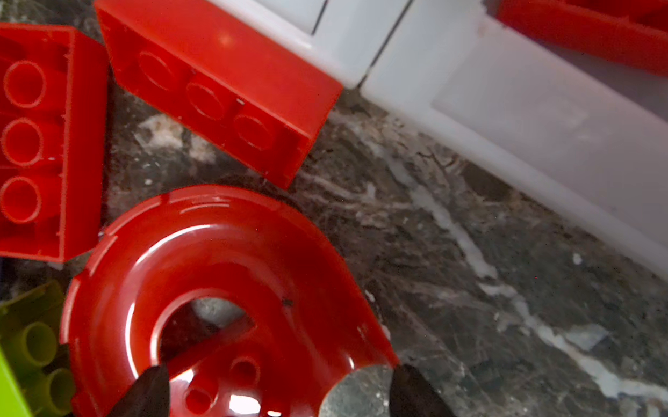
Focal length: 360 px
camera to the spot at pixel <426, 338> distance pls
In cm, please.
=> Close to 13.4 centimetres.
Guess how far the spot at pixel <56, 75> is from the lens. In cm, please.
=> It's roughly 9.2 centimetres from the lens.
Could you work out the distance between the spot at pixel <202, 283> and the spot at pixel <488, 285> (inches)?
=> It's about 3.7 inches.
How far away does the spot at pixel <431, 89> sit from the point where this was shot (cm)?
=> About 8.6 centimetres.
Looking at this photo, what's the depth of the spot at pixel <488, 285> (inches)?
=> That's 5.3 inches.
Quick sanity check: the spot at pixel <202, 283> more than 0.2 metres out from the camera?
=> No
